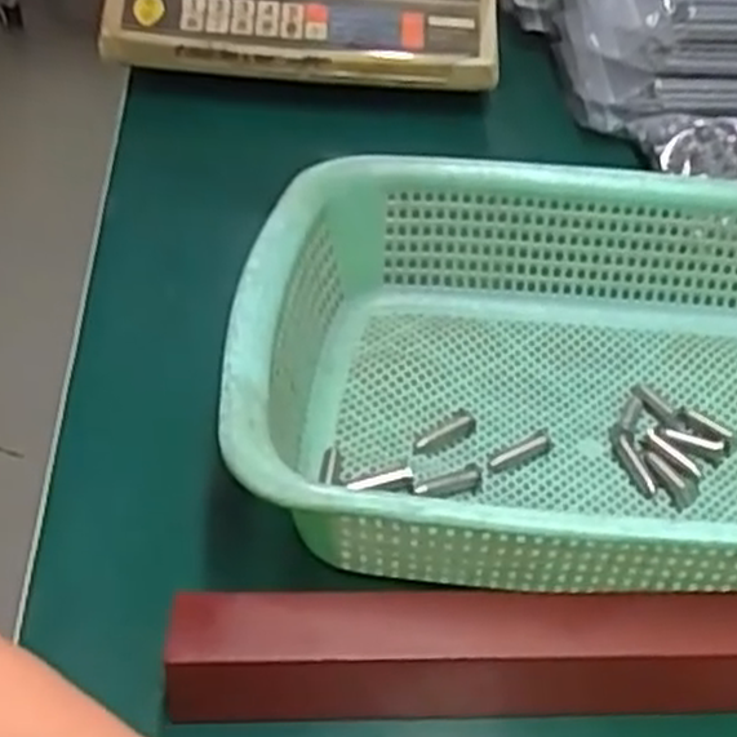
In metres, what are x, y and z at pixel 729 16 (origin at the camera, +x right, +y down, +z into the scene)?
(0.232, -0.227, 0.610)

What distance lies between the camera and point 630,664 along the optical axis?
12.82 inches

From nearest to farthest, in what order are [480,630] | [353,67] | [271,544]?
[480,630] → [271,544] → [353,67]

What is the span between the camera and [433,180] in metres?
0.467

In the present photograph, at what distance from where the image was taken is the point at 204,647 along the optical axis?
0.321 metres

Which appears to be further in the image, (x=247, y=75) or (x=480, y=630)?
(x=247, y=75)

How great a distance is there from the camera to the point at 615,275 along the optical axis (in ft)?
1.603

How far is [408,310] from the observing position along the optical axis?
19.48 inches

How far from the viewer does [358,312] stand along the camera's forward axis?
488 mm

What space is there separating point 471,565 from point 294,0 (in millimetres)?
437

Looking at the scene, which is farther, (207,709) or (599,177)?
(599,177)

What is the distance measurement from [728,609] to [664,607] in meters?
0.023

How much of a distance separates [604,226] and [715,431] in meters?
0.114

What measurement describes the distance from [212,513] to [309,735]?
4.02 inches

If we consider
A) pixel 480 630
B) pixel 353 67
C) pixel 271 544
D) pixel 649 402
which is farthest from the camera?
pixel 353 67

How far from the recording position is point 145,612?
14.85 inches

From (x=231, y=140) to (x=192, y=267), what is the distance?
18.0cm

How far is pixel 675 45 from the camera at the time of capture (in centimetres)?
61.3

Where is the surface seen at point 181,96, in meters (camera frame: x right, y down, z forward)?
(-0.121, -0.178, 0.659)

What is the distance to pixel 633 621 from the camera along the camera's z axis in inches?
13.09

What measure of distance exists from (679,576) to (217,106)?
453 mm

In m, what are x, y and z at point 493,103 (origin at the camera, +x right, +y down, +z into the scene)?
(0.089, -0.188, 0.691)

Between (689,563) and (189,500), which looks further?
(189,500)
